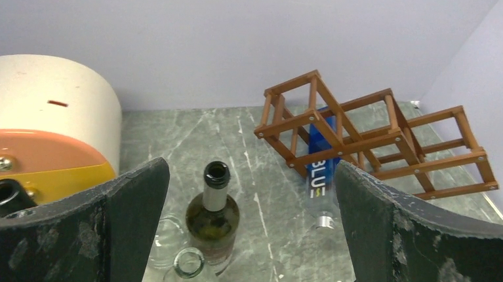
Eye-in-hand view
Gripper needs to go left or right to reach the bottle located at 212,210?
left

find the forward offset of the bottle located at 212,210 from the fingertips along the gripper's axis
approximately 61 millimetres

